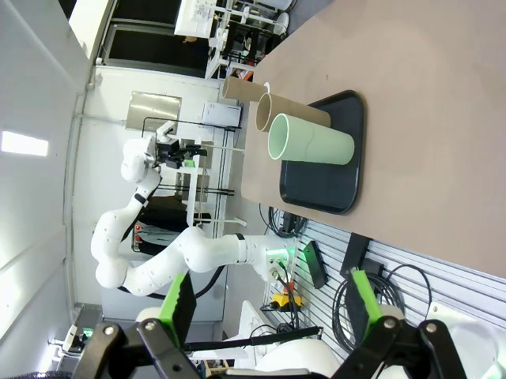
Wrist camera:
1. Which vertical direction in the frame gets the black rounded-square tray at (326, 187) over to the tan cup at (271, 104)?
Up.
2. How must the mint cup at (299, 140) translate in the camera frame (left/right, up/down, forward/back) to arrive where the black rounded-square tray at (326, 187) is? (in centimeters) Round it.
8 cm right, 8 cm down, 15 cm forward.
